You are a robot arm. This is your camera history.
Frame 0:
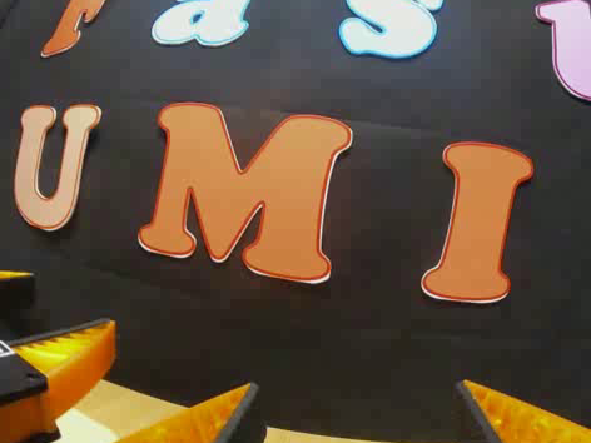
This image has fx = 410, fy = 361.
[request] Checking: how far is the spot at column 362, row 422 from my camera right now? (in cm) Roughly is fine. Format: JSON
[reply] {"value_cm": 68}
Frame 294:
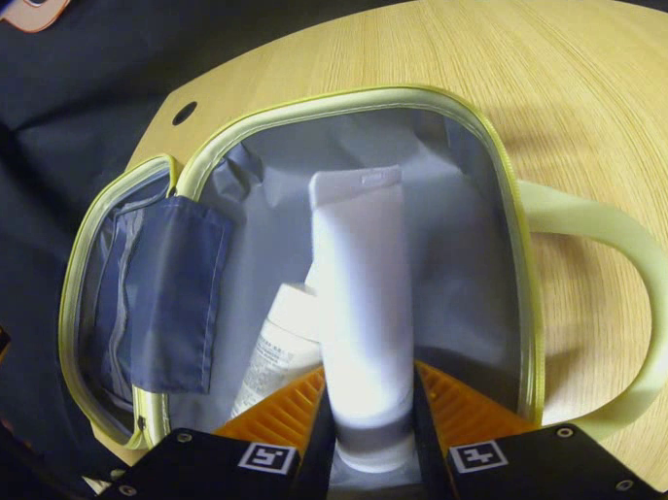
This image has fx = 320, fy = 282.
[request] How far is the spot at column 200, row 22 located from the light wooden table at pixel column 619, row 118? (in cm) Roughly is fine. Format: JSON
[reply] {"value_cm": 53}
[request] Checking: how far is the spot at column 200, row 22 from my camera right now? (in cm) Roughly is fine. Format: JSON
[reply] {"value_cm": 31}
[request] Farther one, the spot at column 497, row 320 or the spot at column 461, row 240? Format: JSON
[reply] {"value": "spot at column 461, row 240"}
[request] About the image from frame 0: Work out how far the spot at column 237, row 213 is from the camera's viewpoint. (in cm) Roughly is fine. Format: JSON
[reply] {"value_cm": 67}
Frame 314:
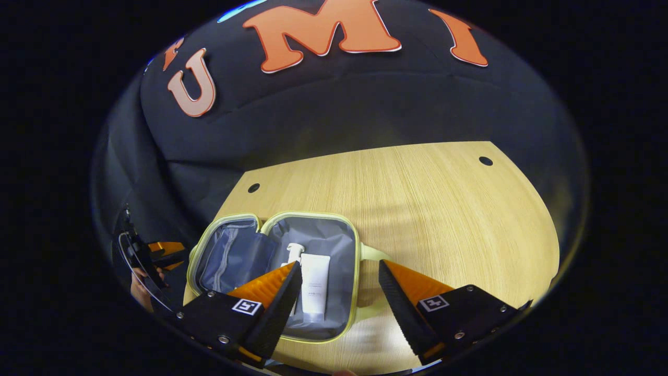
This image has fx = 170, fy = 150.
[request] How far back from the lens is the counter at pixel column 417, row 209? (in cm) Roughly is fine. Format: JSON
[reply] {"value_cm": 36}
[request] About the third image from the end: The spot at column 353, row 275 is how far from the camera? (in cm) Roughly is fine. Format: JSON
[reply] {"value_cm": 65}
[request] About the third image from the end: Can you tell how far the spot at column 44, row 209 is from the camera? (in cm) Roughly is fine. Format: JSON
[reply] {"value_cm": 75}
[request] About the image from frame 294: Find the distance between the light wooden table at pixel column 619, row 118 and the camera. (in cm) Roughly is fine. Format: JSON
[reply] {"value_cm": 14}
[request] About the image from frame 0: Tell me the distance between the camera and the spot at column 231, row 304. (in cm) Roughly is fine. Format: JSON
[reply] {"value_cm": 69}
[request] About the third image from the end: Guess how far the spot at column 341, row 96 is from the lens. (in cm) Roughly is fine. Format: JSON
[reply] {"value_cm": 66}
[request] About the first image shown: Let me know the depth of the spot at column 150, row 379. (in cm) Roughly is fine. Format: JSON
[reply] {"value_cm": 75}
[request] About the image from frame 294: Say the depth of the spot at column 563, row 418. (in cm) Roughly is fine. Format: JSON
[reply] {"value_cm": 12}
